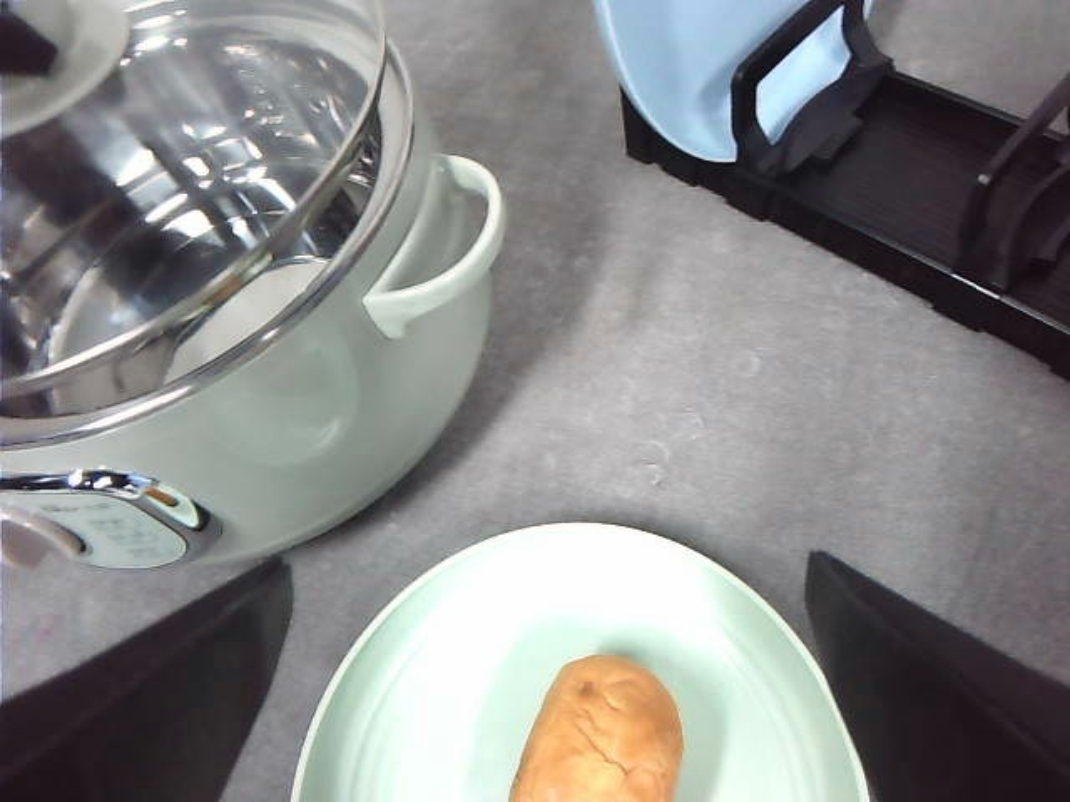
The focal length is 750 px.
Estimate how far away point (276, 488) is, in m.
0.29
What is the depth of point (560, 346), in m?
0.39
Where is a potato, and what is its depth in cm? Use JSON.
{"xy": [601, 736], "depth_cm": 24.3}
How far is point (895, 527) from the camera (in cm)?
31.6
